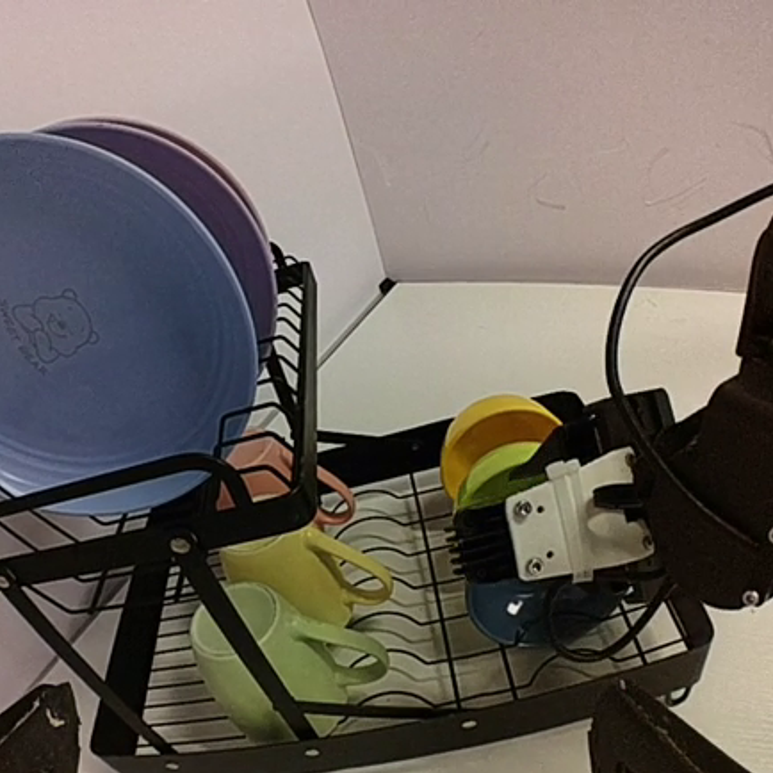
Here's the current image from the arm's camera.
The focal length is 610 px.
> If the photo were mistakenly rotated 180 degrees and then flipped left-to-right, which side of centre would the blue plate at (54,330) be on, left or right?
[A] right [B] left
B
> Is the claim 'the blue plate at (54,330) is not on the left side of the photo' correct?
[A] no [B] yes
A
